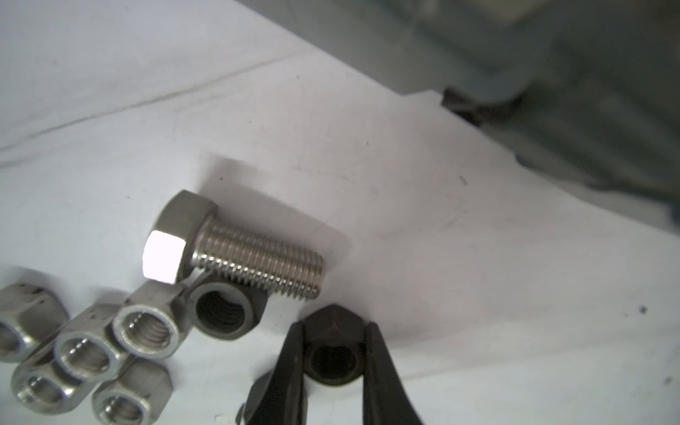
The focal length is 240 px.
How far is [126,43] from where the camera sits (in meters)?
0.066

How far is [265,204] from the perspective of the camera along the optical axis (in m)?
0.080

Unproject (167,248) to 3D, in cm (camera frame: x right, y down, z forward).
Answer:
(-4.2, 1.0, 6.1)

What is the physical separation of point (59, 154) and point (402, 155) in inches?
4.30

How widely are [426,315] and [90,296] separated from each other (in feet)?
0.435

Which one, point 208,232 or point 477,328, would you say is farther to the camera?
point 477,328

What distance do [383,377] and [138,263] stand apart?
9.3 centimetres

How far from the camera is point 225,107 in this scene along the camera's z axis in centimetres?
7.1

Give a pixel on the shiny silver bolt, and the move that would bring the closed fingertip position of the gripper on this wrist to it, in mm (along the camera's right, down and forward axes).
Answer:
[253, 253], offset (-23, -39, -28)

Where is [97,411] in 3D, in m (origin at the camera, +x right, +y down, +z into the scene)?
(-0.096, 0.077, 0.097)

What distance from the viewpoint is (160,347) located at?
0.089m

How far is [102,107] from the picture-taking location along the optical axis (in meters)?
0.071

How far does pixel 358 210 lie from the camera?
0.081 m

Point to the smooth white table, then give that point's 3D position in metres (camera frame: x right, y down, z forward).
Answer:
(441, 239), at (0.038, 0.011, 0.084)

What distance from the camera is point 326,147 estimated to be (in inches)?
2.95

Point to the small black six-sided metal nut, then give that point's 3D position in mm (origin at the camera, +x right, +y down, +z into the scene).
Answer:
(333, 355), at (0, 52, 90)

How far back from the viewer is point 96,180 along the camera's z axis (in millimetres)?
78

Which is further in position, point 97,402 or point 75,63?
point 97,402

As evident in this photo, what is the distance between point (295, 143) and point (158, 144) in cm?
4.3

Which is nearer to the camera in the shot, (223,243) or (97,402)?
(223,243)
